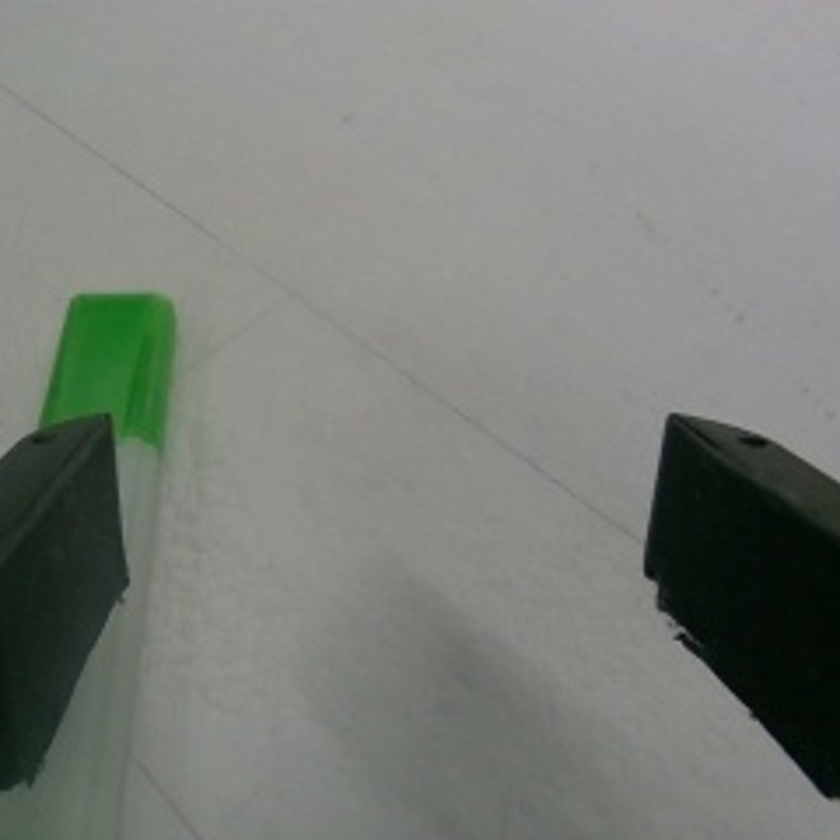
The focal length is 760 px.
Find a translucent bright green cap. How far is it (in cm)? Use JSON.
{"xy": [113, 358], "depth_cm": 15.8}
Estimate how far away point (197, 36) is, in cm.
26.0
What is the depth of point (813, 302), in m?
0.189
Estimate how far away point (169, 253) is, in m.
0.197
